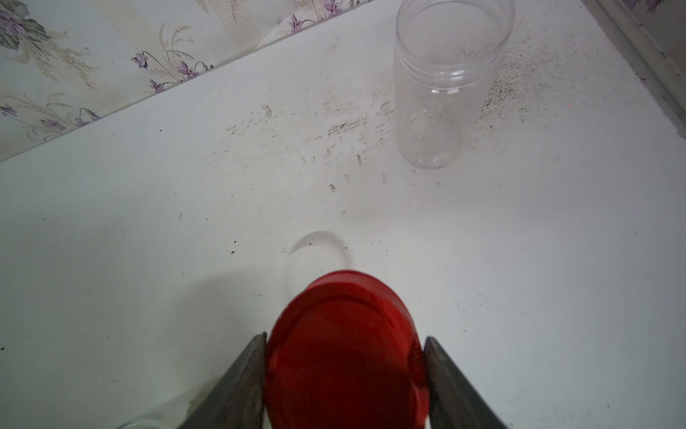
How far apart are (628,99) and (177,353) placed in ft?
1.585

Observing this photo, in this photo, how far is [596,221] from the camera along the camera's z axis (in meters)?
0.198

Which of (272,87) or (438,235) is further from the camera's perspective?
(272,87)

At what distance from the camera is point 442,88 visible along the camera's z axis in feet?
0.466

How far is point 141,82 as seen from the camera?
370 millimetres

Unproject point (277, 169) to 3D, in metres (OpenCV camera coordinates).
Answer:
(-0.077, -0.046, 0.273)

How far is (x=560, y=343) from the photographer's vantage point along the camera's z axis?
0.183 metres

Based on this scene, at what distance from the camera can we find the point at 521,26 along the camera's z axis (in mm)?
256

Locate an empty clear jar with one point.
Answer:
[445, 93]

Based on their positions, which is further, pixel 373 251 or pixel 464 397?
pixel 373 251

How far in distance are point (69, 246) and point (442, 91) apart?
0.456 m

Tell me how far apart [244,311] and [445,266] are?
0.641ft

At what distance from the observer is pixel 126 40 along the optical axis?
32.7 cm

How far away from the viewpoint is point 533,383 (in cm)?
18.0

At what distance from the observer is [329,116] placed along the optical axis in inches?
10.92

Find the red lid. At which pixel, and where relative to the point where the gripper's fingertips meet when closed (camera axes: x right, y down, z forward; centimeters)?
(341, 371), offset (-0.2, -0.1, -1.4)

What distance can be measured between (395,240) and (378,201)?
0.040 metres

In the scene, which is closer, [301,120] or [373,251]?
[373,251]

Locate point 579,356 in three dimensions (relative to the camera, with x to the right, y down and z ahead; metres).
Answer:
(0.174, 0.100, 0.178)

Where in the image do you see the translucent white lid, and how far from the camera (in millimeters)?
(319, 248), 236 millimeters
